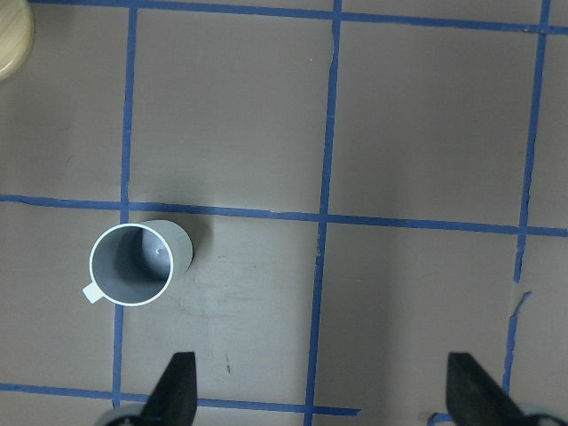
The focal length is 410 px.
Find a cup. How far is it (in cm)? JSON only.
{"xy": [137, 259], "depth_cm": 50.2}
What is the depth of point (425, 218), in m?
0.497
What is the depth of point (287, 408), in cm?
51.2
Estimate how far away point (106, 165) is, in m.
0.496
